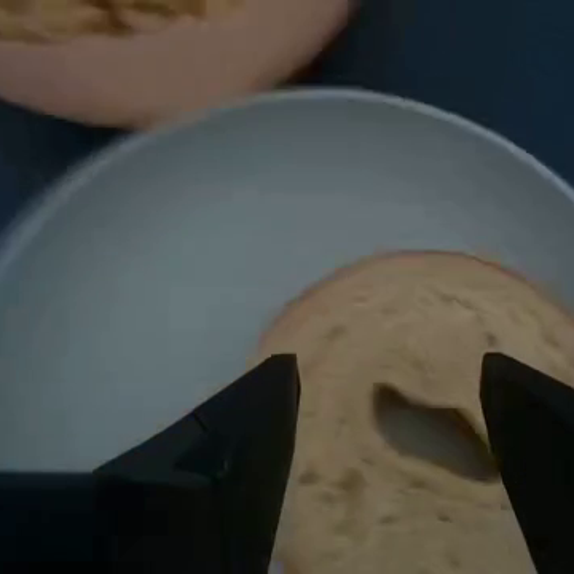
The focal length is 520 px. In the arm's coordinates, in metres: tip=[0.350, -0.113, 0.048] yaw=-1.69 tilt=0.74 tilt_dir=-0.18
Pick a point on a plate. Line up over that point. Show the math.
Plate: pixel (141, 276)
Going straight down, the gripper lands at: (379, 411)
Offset right in the image ≈ -0.071 m
Offset up in the image ≈ 0.039 m
Image right, in the arm's axes = (cos(yaw), sin(yaw)) = (cos(-1.69), sin(-1.69)) = (-0.119, -0.993)
Image up, in the arm's axes = (-sin(yaw), cos(yaw)) = (0.993, -0.119)
Move = offset right × image right + offset up × image up = -0.071 × (-0.119, -0.993) + 0.039 × (0.993, -0.119) = (0.047, 0.066) m
Goal = tip + move = (0.350, -0.113) + (0.047, 0.066) = (0.397, -0.047) m
Length of the move = √(0.047² + 0.066²) = 0.081 m
Lined up already (within 0.02 m)? 0.081 ≥ 0.02, so no
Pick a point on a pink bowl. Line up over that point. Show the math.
Pink bowl: pixel (104, 80)
Going straight down, the gripper lands at: (379, 411)
Offset right in the image ≈ -0.075 m
Offset up in the image ≈ 0.080 m
Image right, in the arm's axes = (cos(yaw), sin(yaw)) = (cos(-1.69), sin(-1.69)) = (-0.119, -0.993)
Image up, in the arm's axes = (-sin(yaw), cos(yaw)) = (0.993, -0.119)
Move = offset right × image right + offset up × image up = -0.075 × (-0.119, -0.993) + 0.080 × (0.993, -0.119) = (0.088, 0.065) m
Goal = tip + move = (0.350, -0.113) + (0.088, 0.065) = (0.438, -0.048) m
Length of the move = √(0.088² + 0.065²) = 0.109 m
Lined up already (within 0.02 m)? 0.109 ≥ 0.02, so no
